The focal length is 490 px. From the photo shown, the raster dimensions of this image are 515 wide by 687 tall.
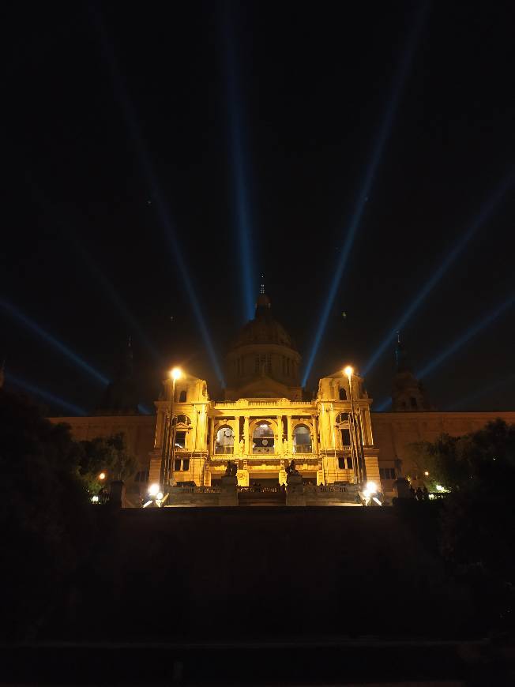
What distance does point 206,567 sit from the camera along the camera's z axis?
21.7 meters

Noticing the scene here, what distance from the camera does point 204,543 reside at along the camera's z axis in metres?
22.8

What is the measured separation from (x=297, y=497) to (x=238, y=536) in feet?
28.2

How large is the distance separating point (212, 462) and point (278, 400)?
8.94m

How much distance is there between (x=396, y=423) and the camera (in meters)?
56.8

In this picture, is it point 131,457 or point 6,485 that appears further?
point 131,457

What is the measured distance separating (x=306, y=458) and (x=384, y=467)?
12014 millimetres

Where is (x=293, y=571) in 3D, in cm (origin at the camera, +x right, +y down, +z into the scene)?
(157, 993, 2145)

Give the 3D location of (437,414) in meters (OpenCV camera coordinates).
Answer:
(20.81, 8.19, 57.03)

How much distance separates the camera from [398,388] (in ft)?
219

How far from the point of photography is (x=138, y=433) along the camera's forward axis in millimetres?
57000

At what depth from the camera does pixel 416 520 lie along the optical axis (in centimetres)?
2375

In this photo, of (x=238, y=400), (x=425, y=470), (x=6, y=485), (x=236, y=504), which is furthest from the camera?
(x=238, y=400)

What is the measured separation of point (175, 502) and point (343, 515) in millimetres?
12398

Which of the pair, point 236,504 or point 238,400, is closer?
point 236,504

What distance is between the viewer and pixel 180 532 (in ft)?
76.5

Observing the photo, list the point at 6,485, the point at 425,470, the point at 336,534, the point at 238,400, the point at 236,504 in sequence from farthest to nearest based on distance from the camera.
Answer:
the point at 238,400 → the point at 425,470 → the point at 236,504 → the point at 336,534 → the point at 6,485

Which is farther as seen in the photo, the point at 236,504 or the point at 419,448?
the point at 419,448

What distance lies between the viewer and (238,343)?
63.0 m

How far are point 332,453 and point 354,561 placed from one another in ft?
83.3

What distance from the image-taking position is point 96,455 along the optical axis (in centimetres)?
3872

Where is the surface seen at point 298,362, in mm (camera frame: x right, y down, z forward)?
(5330, 2487, 63281)

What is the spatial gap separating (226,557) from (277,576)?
2466 mm
